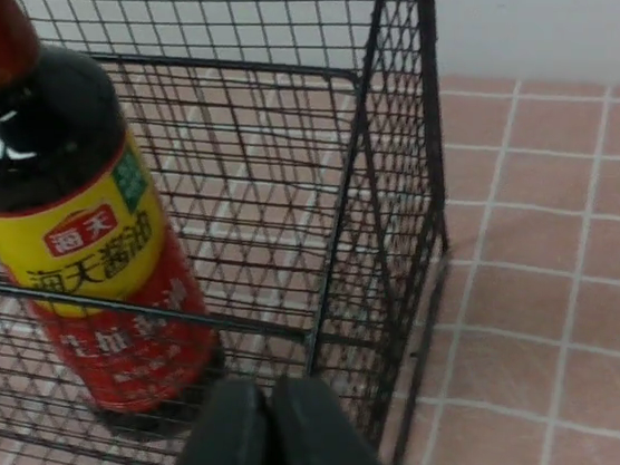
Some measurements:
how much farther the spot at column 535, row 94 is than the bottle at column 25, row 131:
0.27 m
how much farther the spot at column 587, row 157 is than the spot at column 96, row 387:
0.15 m
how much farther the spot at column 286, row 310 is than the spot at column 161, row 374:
0.09 m
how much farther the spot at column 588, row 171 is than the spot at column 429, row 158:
0.08 m
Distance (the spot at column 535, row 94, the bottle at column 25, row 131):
0.35 m
